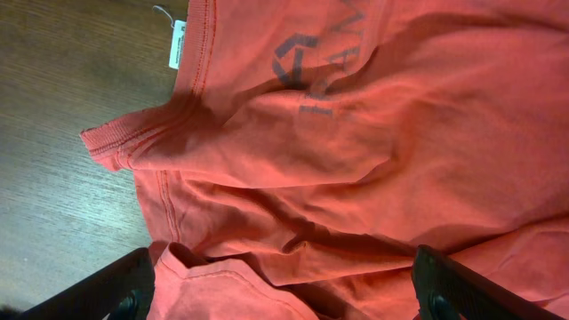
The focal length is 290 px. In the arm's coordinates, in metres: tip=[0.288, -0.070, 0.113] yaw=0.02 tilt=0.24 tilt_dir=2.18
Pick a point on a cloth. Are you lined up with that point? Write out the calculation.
Cloth: pixel (354, 139)
Spot straight below the gripper: (305, 170)
Gap right in the picture ~ 0.032 m
Gap up in the picture ~ 0.021 m
Picture right, in the arm's axes = (cos(yaw), sin(yaw)) = (cos(0.02), sin(0.02)) = (1.000, 0.020)
Picture up, in the arm's axes = (-sin(yaw), cos(yaw)) = (-0.020, 1.000)
Move = gap right * picture right + gap up * picture up = 0.032 * (1.000, 0.020) + 0.021 * (-0.020, 1.000) = (0.032, 0.022) m
New position = tip + move = (0.288, -0.070) + (0.032, 0.022) = (0.320, -0.048) m
Length of the move = sqrt(0.032**2 + 0.022**2) = 0.039 m
Lined up (within 0.02 m)? 0.039 >= 0.02, so no
